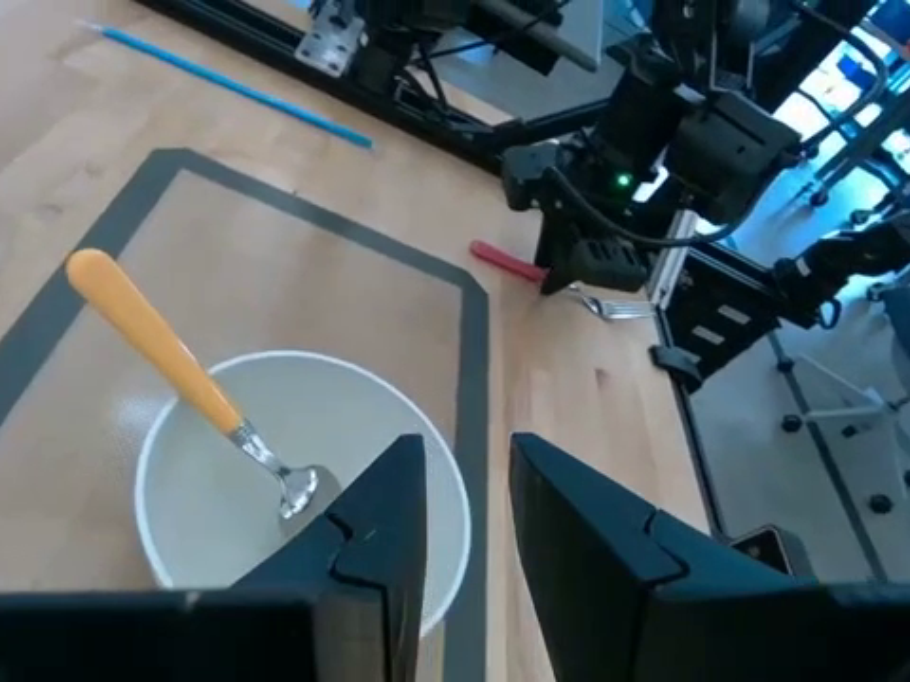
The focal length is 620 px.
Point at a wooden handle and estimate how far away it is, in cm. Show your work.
Pixel: (95, 275)
Edges: (73, 254), (239, 420)
Size in the image = √((239 - 73)² + (420 - 254)²) = 235 px
True size ≈ 9.5 cm
Depth = focal length · true size / size in the image = 620 · 9.5 / 235 = 25.1 cm
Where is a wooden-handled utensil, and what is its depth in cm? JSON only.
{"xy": [311, 489], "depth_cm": 30.3}
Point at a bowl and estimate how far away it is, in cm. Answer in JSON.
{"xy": [328, 410], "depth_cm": 32.4}
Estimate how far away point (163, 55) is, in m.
0.56
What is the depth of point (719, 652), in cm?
4.7
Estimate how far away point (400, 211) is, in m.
0.57
